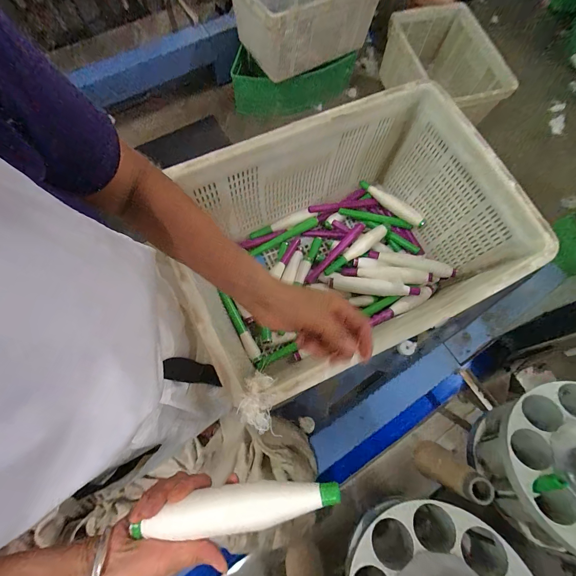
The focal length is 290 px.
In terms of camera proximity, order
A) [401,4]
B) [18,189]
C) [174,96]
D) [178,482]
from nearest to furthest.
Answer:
[18,189], [178,482], [401,4], [174,96]

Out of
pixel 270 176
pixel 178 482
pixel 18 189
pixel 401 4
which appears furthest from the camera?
pixel 401 4

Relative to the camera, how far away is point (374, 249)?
712mm

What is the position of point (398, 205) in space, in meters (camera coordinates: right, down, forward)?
(0.280, -0.209, 0.736)

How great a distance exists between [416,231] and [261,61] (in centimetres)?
91.1

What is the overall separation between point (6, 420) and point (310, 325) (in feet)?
0.779

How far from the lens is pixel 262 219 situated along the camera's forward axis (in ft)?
2.414

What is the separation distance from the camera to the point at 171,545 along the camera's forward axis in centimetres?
26.9

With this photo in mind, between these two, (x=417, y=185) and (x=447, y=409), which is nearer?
(x=417, y=185)

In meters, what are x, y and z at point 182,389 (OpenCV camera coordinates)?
(-0.143, 0.138, 0.395)

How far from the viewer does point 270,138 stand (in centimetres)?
51.6

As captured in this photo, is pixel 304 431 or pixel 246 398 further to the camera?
pixel 304 431

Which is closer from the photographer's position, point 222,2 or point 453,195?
point 453,195

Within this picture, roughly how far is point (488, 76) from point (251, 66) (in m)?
0.895

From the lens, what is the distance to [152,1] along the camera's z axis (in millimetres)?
1134

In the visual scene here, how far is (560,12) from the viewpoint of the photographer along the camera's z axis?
108.5cm

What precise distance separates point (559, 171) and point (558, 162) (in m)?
0.045

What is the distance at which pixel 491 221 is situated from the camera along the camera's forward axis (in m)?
0.553

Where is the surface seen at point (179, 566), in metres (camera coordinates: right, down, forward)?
(-0.098, 0.249, 0.262)

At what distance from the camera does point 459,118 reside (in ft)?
1.680

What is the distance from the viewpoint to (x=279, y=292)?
0.302 metres

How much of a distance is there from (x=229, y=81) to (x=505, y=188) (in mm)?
1163

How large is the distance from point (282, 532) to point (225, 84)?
1599 mm
